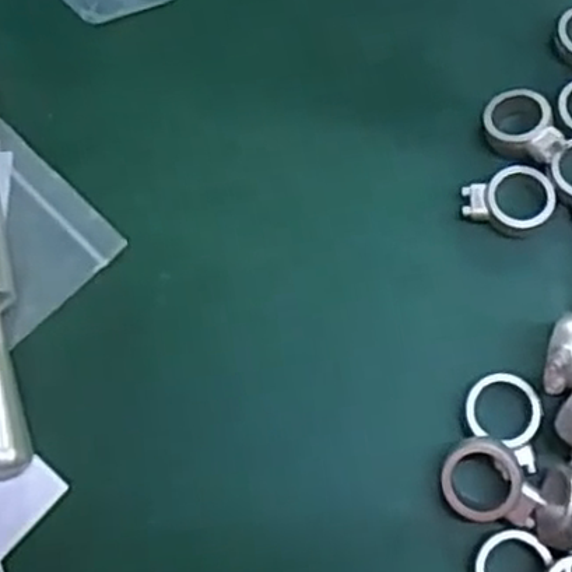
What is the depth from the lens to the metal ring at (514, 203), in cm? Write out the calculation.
Edges: (460, 199), (557, 199)
Actual span parallel to the image plane ≈ 3.7 cm
Span in the image = 557 - 460 = 97 px
Focal length ≈ 910 px
Distance = focal length · actual span / span in the image = 910 · 3.7 / 97 = 34.7 cm
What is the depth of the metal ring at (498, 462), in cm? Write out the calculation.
Edges: (481, 437), (481, 523)
Actual span parallel to the image plane ≈ 2.8 cm
Span in the image = 523 - 437 = 86 px
Distance = focal length · actual span / span in the image = 910 · 2.8 / 86 = 29.6 cm
